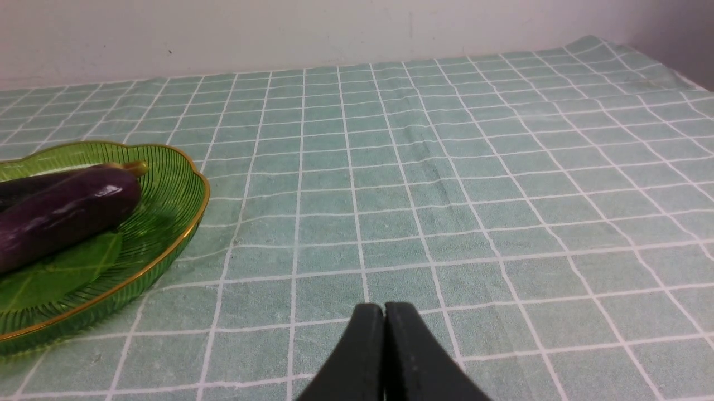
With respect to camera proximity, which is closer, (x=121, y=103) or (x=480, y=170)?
(x=480, y=170)

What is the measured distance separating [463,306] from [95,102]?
1.877 feet

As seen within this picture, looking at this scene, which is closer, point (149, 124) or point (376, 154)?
point (376, 154)

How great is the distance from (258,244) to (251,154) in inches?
6.37

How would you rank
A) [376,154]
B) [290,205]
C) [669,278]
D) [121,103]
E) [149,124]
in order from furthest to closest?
[121,103], [149,124], [376,154], [290,205], [669,278]

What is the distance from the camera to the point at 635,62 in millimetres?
685

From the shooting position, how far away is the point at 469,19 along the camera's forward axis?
28.77 inches

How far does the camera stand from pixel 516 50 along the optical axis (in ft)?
2.511

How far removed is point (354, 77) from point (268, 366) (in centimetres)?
50.2

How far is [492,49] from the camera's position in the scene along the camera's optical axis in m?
0.761

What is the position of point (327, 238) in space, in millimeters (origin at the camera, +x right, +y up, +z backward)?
(-31, -22, -387)

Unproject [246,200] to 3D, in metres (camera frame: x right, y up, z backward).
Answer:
(-0.105, 0.008, -0.440)

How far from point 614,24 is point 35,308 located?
0.796 metres

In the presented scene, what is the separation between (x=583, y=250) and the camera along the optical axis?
0.365 m

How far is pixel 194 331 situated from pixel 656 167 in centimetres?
41.3

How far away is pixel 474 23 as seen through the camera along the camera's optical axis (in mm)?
734

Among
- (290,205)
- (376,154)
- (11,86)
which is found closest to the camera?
(290,205)

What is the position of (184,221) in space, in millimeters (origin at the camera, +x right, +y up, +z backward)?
(-142, -10, -395)

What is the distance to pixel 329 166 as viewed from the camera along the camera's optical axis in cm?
48.7

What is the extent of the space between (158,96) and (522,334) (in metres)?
0.566

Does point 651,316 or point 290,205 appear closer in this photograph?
point 651,316

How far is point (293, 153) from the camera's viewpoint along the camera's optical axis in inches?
20.26

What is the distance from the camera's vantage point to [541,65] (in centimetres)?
70.7
